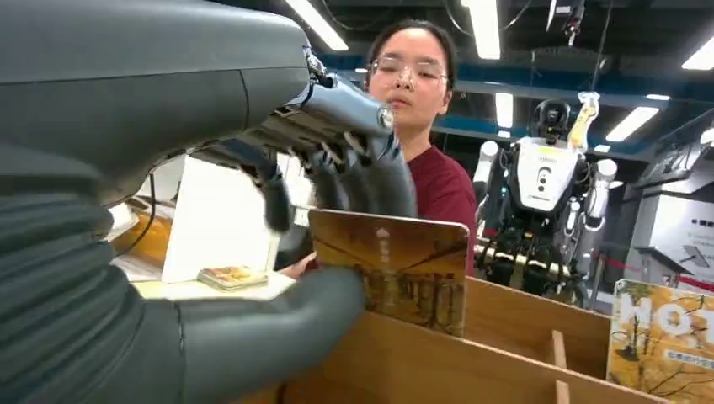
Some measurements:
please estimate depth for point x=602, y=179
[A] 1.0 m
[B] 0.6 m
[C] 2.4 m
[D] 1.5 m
D
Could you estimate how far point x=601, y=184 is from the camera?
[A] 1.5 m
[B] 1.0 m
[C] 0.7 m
A
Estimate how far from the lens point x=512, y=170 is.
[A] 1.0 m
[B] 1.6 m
B
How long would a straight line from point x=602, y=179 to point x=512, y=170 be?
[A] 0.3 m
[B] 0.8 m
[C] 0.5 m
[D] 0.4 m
D
